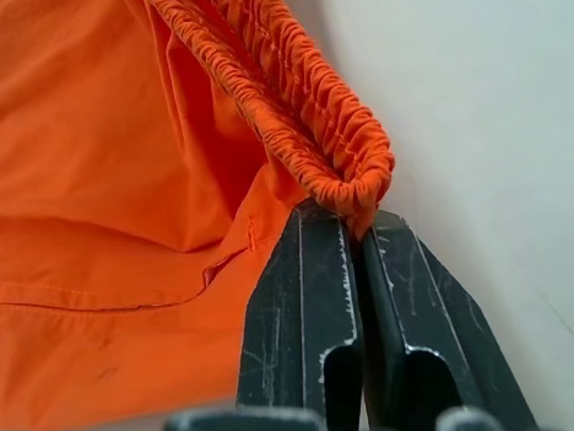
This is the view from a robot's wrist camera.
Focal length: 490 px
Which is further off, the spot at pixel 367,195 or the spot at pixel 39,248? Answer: The spot at pixel 39,248.
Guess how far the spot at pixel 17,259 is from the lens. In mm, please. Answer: 204 mm.
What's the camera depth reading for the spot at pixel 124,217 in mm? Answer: 191 mm.
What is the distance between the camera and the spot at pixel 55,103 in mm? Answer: 236 mm.
